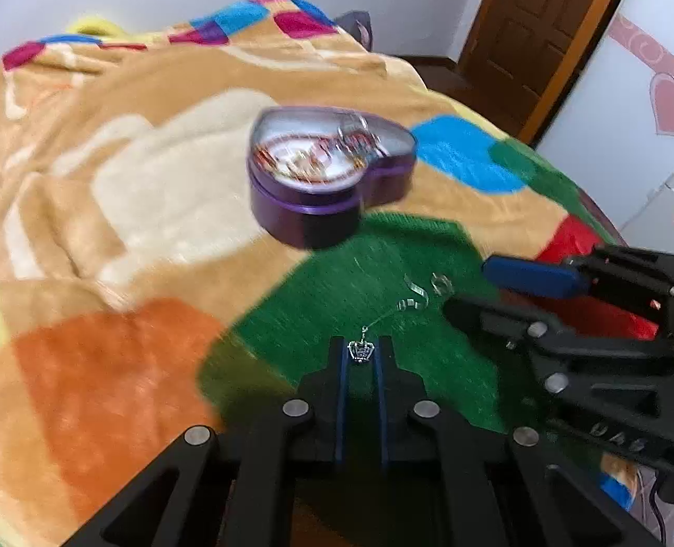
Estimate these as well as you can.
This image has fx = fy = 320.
Query: How far into the scene is the surface at (117, 76), counting from the camera? (in cm)
Result: 20 cm
Query: Let me know the depth of the surface at (397, 18). (in cm)
Result: 132 cm
Query: the camera and the surface at (238, 57) less than 20 cm apart? Reply YES or NO.
Result: NO
